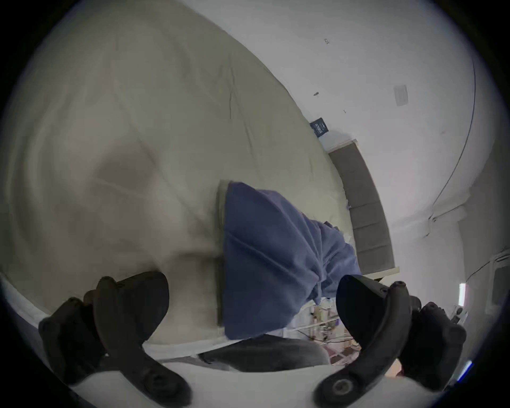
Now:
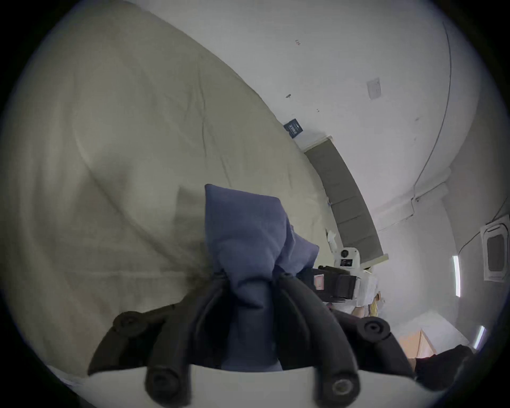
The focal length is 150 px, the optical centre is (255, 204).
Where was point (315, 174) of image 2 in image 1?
[336, 176]
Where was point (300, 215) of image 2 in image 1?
[318, 204]
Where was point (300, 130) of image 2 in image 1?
[326, 130]
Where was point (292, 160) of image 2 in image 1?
[315, 153]
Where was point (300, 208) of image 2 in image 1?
[319, 199]
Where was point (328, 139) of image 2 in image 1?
[353, 142]
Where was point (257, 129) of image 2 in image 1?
[283, 115]
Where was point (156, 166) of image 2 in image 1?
[181, 108]
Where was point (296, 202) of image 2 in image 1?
[315, 192]
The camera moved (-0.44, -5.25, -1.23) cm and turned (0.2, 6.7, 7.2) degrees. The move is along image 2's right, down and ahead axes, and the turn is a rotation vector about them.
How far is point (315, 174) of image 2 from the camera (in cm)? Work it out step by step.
Same point in image 1: (336, 176)
Lens distortion: too large to triangulate
Depth ≈ 114.5 cm
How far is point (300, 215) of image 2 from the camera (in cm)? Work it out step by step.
Same point in image 1: (318, 204)
Lens distortion: small
With the camera's turn undone = (318, 204) rotated by (-0.2, -6.7, -7.2) degrees = (298, 198)
Parallax in y = 198 − 215 = -17 px
Pixels from centre = 198 − 204 = -6 px
Depth = (focal length × move down − pixels from centre × move ahead) / parallax = (150 × (-5.25) − (-6) × (-1.23)) / (-17) = (-787.5 − 7.38) / (-17) = -794.88 / (-17) = 46.8 cm
